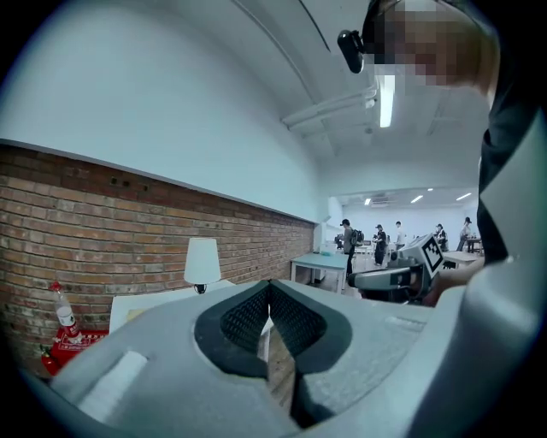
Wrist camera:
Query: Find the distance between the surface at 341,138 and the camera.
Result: around 2477 millimetres
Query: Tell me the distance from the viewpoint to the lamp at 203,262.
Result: around 464 millimetres
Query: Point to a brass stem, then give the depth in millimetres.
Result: no brass stem in this image
